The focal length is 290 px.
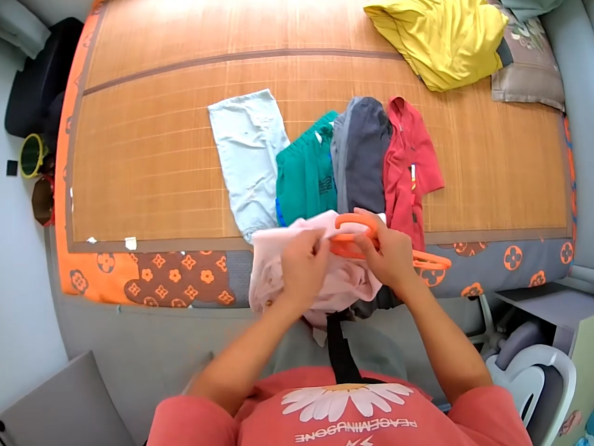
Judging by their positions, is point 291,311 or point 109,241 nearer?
point 291,311

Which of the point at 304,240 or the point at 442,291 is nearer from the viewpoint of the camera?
the point at 304,240

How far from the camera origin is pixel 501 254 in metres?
0.754

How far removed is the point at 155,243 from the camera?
792mm

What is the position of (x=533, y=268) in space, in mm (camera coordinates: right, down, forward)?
(812, 154, 738)

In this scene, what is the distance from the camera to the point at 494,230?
2.462 feet

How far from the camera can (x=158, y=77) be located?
780mm

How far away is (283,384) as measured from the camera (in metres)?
0.381

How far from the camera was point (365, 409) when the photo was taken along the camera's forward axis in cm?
22.1

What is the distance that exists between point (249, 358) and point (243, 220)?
451mm

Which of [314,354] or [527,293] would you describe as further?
[527,293]

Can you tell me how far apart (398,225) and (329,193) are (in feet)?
0.660

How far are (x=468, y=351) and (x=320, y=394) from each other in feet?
0.724

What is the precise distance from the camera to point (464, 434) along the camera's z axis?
0.594ft

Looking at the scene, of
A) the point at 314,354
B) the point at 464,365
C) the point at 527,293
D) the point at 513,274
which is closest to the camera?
the point at 464,365

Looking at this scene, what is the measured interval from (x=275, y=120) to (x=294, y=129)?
0.058 meters

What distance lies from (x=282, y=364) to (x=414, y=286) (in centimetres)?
27.3

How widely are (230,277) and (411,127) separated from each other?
65.9 centimetres

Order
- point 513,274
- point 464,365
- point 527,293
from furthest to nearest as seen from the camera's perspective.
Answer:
point 527,293 > point 513,274 > point 464,365

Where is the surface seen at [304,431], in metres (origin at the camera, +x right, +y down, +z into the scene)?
(0.004, 0.186, 0.209)

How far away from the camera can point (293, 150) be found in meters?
0.743

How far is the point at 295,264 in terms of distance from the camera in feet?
1.339

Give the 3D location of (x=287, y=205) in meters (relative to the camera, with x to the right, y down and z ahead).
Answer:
(-0.023, -0.044, 0.721)
